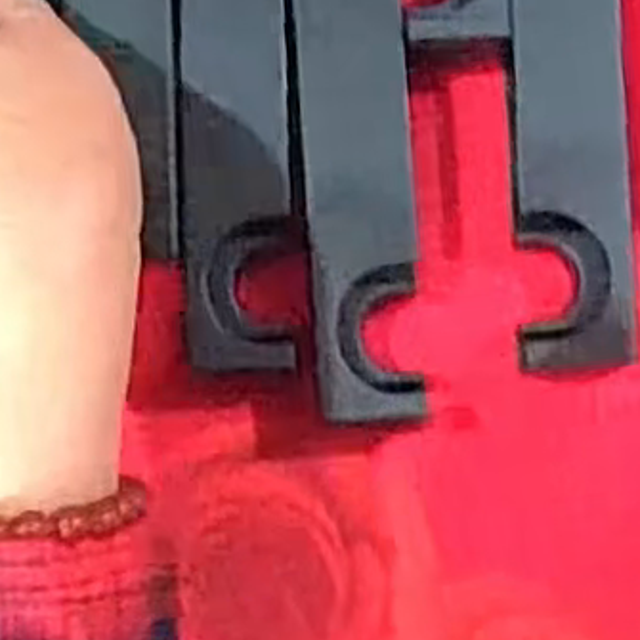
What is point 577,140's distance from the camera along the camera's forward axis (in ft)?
1.208

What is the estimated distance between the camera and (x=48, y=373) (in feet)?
0.926

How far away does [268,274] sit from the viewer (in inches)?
14.69

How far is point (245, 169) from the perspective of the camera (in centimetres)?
36.9

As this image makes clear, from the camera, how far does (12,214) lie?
0.942 ft

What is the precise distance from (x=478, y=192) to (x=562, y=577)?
0.110 metres

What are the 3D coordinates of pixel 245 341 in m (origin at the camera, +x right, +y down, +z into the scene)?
(-0.021, 0.006, 0.375)

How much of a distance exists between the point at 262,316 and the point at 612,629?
0.422 feet

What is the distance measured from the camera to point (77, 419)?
28.7cm

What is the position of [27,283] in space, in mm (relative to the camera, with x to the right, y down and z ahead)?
(-61, -8, 284)

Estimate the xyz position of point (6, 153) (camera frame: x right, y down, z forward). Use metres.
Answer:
(-0.067, -0.035, 0.290)

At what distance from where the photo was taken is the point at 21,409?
27.9 centimetres

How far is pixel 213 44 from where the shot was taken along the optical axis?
1.219ft

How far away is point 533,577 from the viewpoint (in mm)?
374

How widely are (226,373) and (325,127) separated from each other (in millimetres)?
73

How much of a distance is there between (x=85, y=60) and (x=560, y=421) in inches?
6.39

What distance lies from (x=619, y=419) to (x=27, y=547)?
17.8 centimetres

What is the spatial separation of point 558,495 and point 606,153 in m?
0.094
